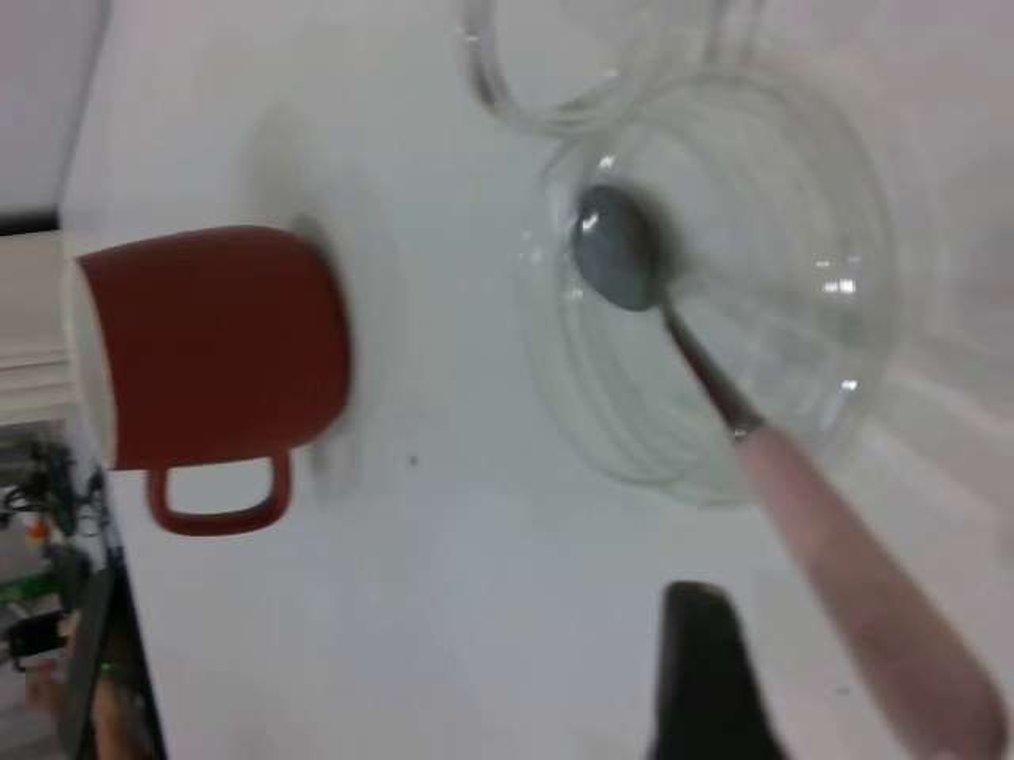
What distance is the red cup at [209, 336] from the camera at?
About 33.9 cm.
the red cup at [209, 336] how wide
Just about 11.1 cm.
